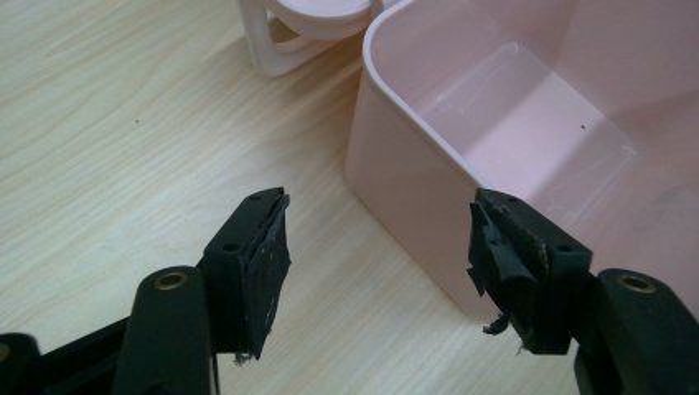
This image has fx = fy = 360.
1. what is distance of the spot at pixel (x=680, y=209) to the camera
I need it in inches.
10.7
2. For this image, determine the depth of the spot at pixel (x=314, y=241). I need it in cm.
23.8
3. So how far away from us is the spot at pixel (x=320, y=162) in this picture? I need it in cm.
25.6
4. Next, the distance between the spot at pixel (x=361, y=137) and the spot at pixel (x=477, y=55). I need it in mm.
181
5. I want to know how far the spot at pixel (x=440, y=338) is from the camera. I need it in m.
0.227
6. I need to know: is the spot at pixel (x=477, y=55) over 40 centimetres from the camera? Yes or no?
no
